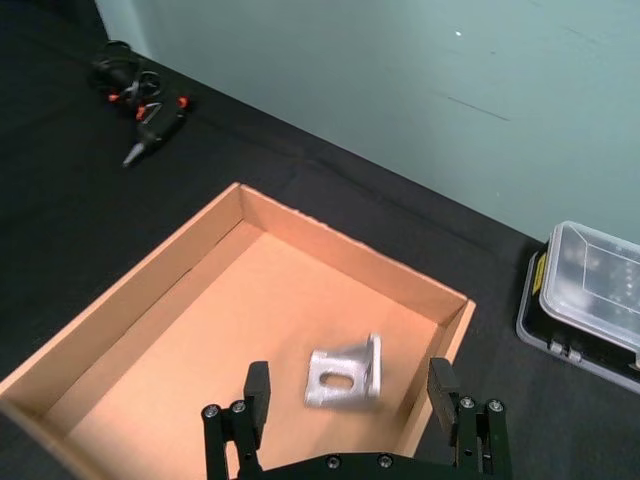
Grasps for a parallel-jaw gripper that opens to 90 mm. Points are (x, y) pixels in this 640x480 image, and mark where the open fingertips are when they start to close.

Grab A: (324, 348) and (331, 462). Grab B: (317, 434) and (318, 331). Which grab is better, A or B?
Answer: B

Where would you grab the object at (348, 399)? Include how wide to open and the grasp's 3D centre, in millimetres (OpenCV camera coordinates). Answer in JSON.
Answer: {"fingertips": [[335, 337], [372, 431]], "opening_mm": 62, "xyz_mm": [21, 87, 244]}

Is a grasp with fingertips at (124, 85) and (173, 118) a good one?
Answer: No

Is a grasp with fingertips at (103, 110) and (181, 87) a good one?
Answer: Yes

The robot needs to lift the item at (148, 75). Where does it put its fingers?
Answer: [[103, 109], [188, 89]]

